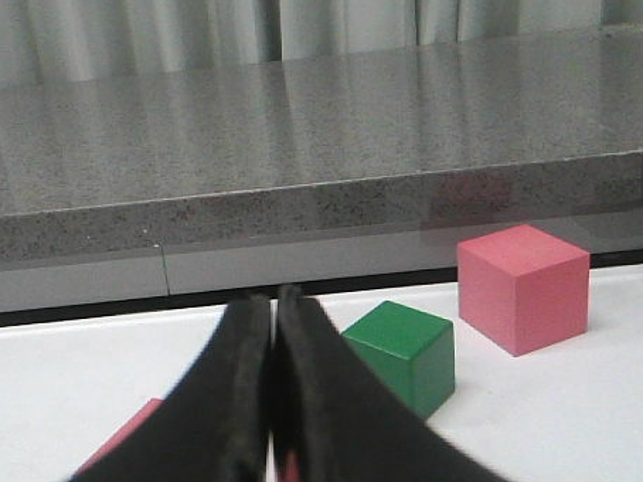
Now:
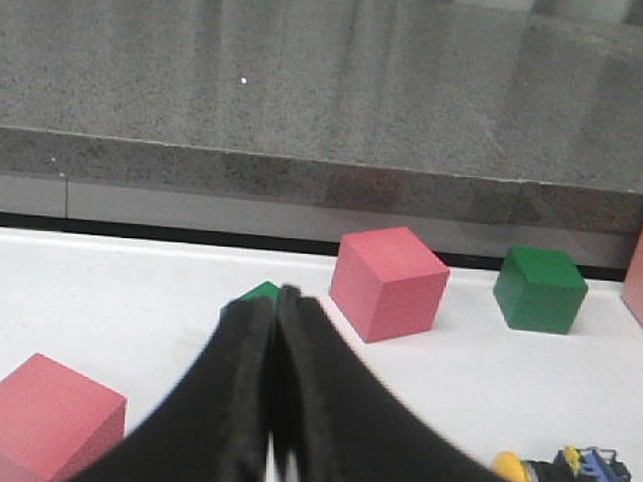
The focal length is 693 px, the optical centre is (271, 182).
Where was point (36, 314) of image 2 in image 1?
[152, 386]
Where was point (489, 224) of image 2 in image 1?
[620, 208]
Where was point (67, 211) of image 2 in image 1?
[168, 288]
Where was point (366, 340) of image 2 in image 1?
[514, 354]
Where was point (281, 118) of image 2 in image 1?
[364, 150]
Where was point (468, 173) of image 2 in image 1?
[579, 155]
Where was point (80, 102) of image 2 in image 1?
[162, 176]
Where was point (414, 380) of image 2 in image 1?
[582, 384]
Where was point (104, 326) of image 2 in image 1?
hidden
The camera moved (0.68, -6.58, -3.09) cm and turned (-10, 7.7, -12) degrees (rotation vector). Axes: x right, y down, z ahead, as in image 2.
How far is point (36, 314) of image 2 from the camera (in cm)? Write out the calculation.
In image 1: (152, 386)
Lens distortion: small
Corrected for the turn = (152, 386) rotated by (10, -7.7, 12) degrees = (31, 227)
Parallax in y = 227 - 314 = -87 px
Pixels from centre = 227 - 182 = 45 px
Depth = (focal length * move down - pixels from centre * move ahead) / parallax = (693 * (-6.58) - 45 * (-3.09)) / (-87) = (-4559.94 - (-139.05)) / (-87) = -4420.89 / (-87) = 50.8 cm
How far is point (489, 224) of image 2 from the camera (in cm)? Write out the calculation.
In image 1: (620, 208)
Lens distortion: small
Corrected for the turn = (620, 208) rotated by (10, -7.7, 12) degrees = (511, 148)
Parallax in y = 148 - 224 = -76 px
Pixels from centre = 148 - 182 = -34 px
Depth = (focal length * move down - pixels from centre * move ahead) / parallax = (693 * (-6.58) - (-34) * (-3.09)) / (-76) = (-4559.94 - 105.06) / (-76) = -4665 / (-76) = 61.4 cm
